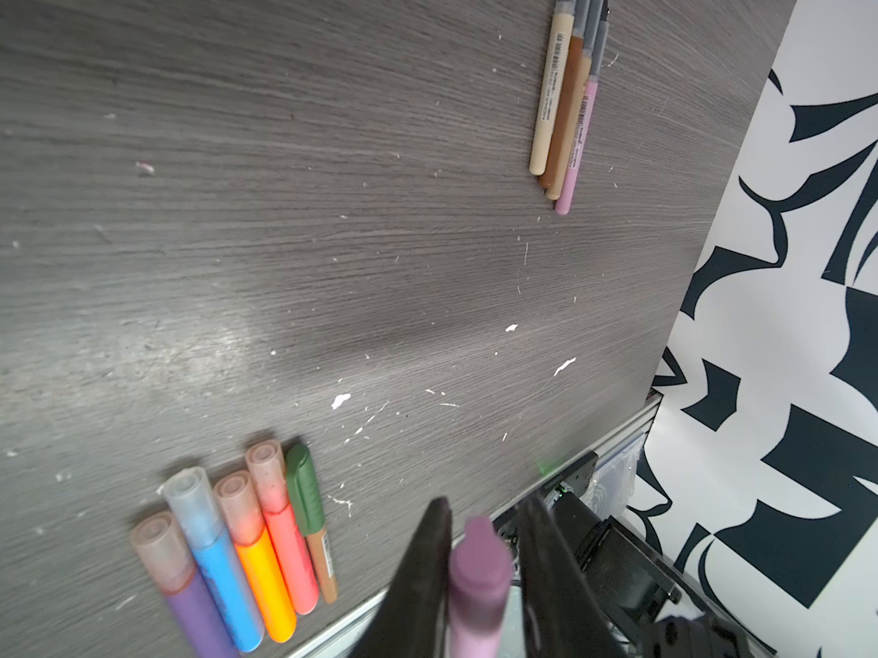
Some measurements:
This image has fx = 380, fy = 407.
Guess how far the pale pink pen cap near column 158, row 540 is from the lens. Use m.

0.161m

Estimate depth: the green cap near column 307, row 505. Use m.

0.206m

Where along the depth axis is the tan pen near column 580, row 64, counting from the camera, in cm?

22.3cm

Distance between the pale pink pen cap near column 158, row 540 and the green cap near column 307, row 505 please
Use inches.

2.5in

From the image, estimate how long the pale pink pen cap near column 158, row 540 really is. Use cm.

3.6cm

